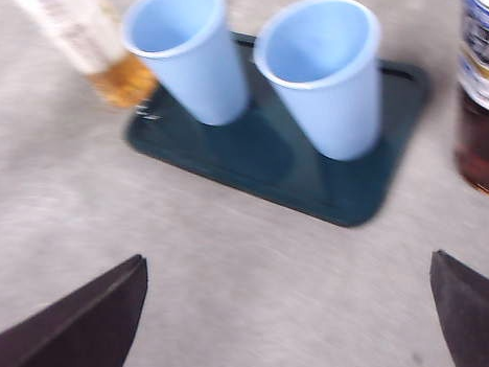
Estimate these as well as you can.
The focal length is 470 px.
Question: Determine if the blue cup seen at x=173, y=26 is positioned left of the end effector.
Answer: Yes.

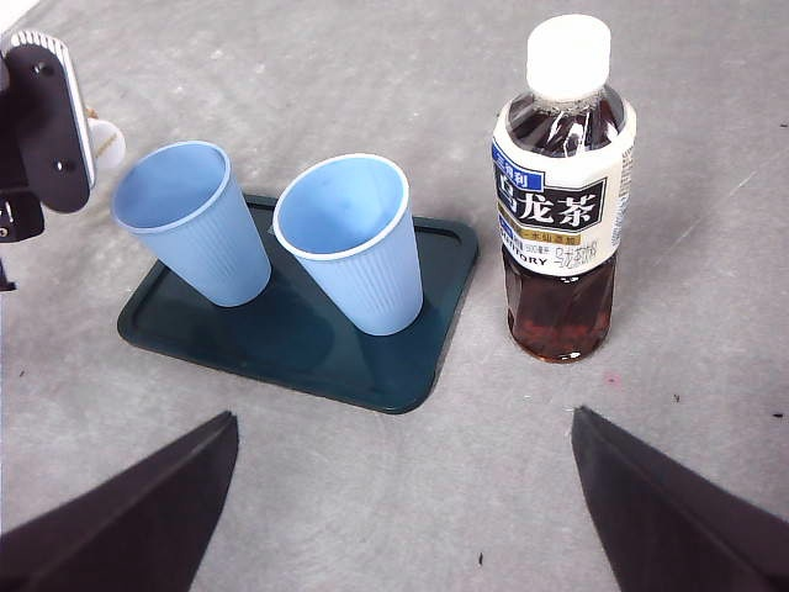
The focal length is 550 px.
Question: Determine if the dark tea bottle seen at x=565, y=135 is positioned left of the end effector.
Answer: No.

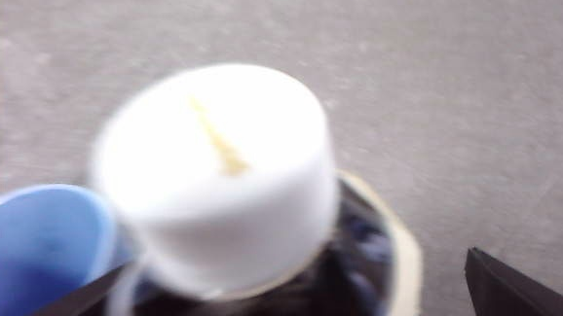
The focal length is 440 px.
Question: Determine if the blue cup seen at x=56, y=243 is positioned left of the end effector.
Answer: Yes.

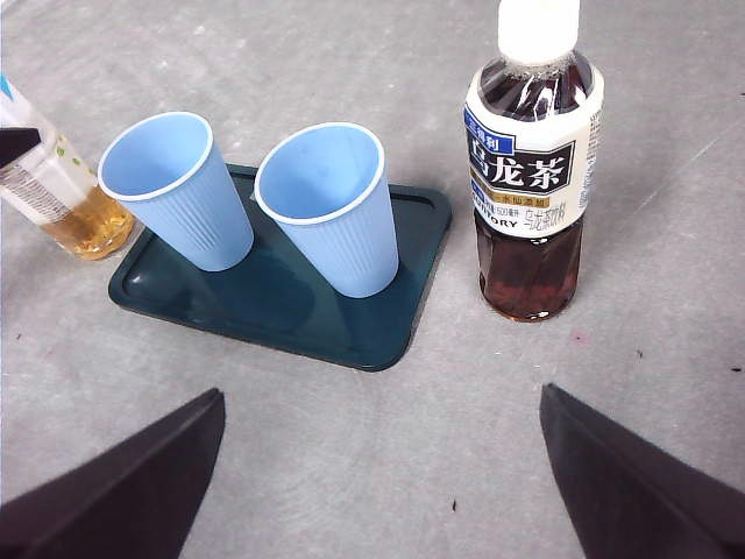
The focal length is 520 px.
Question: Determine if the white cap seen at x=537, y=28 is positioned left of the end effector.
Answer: No.

